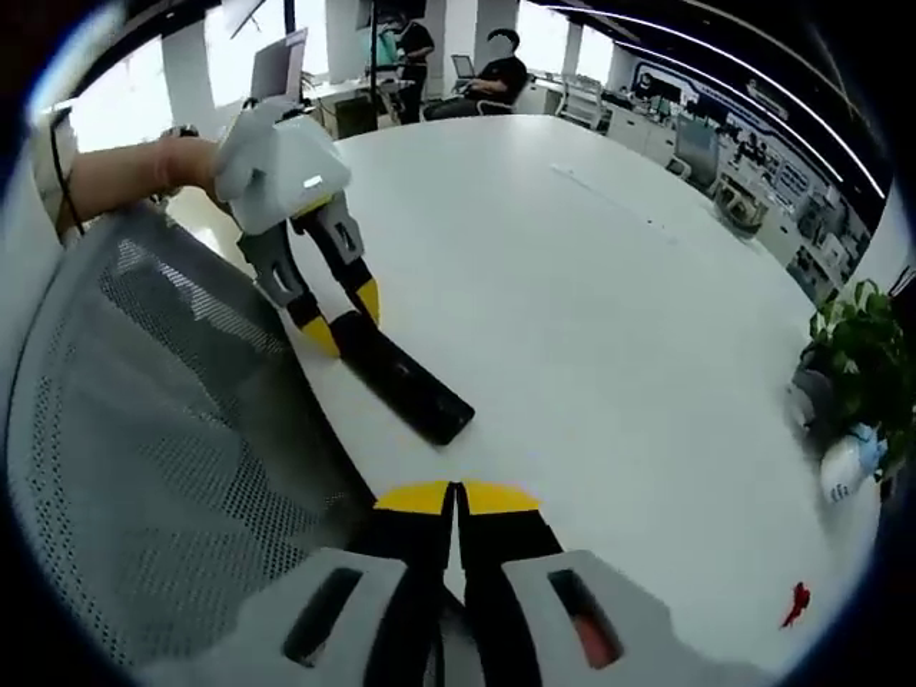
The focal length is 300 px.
estimated width of the black remote control (cm):
4
distance camera to the black remote control (cm):
23
